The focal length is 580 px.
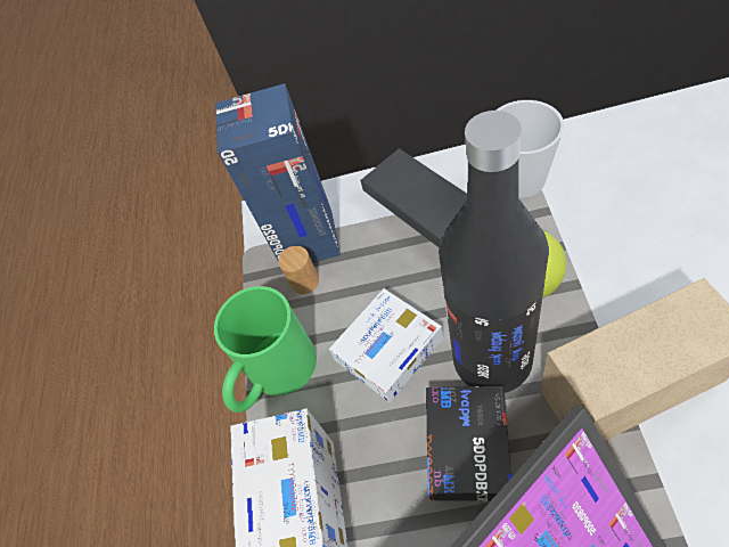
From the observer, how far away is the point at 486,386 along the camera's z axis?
1.721 ft

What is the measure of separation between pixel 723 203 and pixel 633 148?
11.2cm

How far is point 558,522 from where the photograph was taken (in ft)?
1.196

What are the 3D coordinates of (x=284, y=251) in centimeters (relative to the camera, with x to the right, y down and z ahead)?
(-8.7, -2.4, 62.4)

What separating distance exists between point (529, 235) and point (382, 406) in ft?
0.834

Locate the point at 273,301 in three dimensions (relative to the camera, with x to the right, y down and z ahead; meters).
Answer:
(-0.088, 0.027, 0.562)

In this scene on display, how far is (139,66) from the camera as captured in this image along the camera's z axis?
8.086 ft

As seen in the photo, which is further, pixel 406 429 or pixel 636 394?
pixel 406 429

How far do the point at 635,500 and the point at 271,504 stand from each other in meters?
0.256

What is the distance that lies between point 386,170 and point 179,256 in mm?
1320

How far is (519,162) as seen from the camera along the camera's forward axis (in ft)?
1.975

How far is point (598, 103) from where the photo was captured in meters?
1.066

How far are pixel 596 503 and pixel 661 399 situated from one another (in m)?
0.134

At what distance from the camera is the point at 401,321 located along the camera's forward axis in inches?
22.64

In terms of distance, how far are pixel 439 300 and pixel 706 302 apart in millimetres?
241

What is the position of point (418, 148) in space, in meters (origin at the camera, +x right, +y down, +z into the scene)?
(0.100, -0.232, 1.086)

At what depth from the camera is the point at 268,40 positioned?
0.854 m

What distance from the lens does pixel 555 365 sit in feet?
1.531

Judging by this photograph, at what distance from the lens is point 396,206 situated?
0.662m
